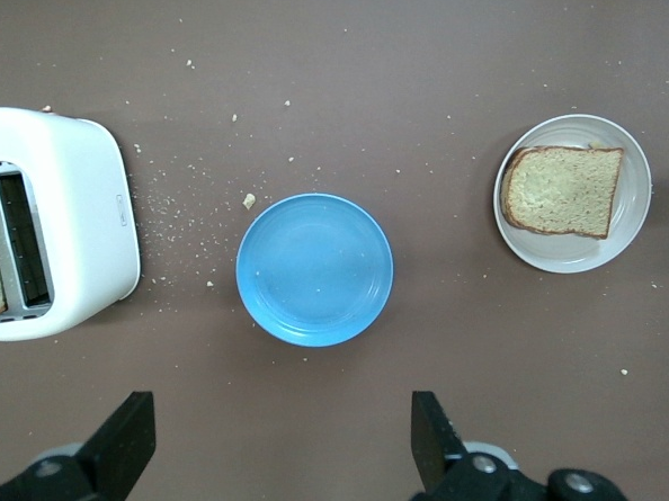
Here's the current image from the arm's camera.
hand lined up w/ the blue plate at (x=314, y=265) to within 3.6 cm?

yes

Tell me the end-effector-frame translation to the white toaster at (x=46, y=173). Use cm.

23.4 cm left / 9.8 cm up / 24.3 cm forward

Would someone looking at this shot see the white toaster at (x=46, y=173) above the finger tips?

yes

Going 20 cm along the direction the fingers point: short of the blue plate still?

yes

